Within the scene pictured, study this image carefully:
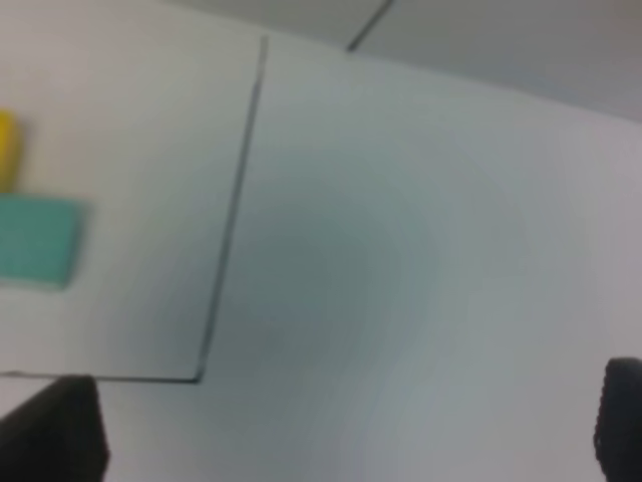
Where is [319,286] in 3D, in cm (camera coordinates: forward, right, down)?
(36.8, -0.2, 2.7)

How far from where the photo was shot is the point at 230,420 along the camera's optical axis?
34.0 cm

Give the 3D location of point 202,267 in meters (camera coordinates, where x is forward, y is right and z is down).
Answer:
(0.350, -0.069, 0.015)

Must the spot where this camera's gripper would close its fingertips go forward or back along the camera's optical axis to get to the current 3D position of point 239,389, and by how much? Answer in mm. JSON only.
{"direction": "forward", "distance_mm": 224}

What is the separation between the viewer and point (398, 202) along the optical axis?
0.392 metres

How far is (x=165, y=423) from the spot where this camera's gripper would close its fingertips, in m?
0.238

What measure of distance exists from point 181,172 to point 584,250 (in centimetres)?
27.7

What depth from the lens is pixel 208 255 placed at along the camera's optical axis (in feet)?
1.154

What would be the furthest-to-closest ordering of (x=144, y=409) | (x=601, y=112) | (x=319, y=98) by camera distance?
(x=601, y=112) > (x=319, y=98) > (x=144, y=409)

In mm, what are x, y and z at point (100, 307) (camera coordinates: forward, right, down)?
(331, -119, 35)

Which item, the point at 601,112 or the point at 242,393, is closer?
the point at 242,393

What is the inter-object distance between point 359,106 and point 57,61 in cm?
18.0

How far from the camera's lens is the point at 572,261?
1.387 feet

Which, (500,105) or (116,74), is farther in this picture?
(500,105)

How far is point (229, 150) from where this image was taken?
0.365m

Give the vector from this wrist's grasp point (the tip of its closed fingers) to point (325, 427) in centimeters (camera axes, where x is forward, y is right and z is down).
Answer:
(23.5, -0.1, 7.8)

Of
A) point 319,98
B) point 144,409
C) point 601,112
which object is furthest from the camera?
point 601,112

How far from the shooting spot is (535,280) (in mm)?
412

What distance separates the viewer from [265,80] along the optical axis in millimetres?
378

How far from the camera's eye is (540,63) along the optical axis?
412 mm

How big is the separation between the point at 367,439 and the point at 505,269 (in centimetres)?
14.3

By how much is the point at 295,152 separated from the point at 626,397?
291 millimetres

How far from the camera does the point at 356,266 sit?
0.377m

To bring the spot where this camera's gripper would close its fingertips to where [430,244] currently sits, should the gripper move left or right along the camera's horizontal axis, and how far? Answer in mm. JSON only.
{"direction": "right", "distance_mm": 67}

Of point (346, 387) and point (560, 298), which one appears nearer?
point (346, 387)

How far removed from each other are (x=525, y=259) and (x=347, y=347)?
0.139m

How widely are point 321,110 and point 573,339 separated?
22.6 cm
